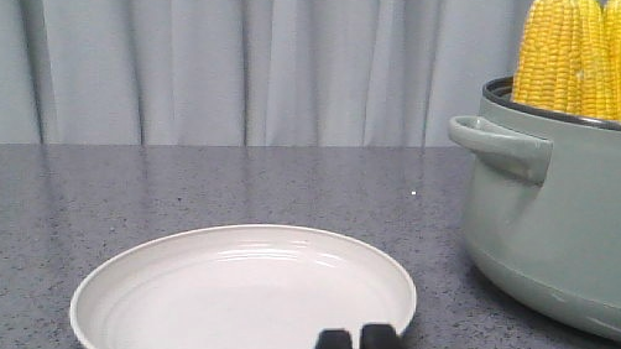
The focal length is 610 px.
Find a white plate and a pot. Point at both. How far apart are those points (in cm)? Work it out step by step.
White plate: pixel (205, 316), depth ≈ 37.3 cm
Pot: pixel (615, 227), depth ≈ 32.8 cm
Offset in the image plane ≈ 23.6 cm
Depth offset = 37.3 - 32.8 = 4.5 cm
Total distance = √(offset in the image plane² + depth offset²) = √(23.6² + 4.5²) = 24.0 cm
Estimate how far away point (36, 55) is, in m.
0.751
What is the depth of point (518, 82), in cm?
43.2
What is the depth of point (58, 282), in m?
0.426
